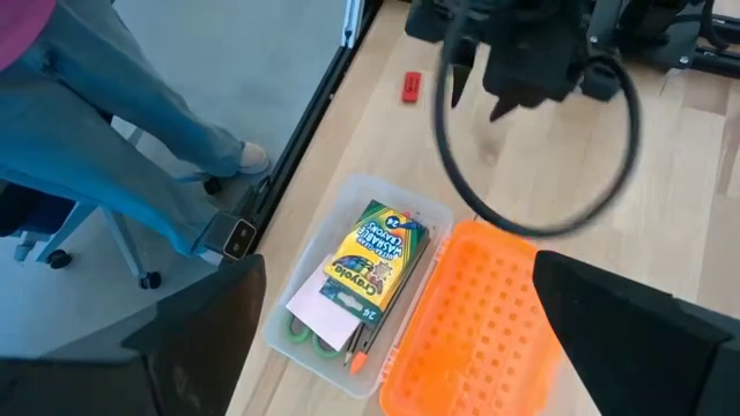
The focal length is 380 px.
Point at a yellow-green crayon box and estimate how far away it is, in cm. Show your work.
Position in the image: (382, 246)
Edge pixels: (343, 308), (400, 213)
Span in the image = sqrt((400 - 343)^2 + (308 - 213)^2) = 111 px
True span ≈ 12.0 cm
Depth = focal length * true span / span in the image = 380 * 12.0 / 111 = 41.1 cm
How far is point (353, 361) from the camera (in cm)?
39.8
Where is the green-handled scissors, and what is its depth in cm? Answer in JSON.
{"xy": [298, 331], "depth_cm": 41.1}
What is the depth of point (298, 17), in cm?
164.6
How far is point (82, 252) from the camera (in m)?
1.36
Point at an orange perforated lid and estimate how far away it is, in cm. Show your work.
Position in the image: (479, 354)
Edge pixels: (416, 310), (554, 367)
Span in the image = sqrt((554 - 416)^2 + (367 - 310)^2) = 149 px
True span ≈ 15.2 cm
Depth = focal length * true span / span in the image = 380 * 15.2 / 149 = 38.8 cm
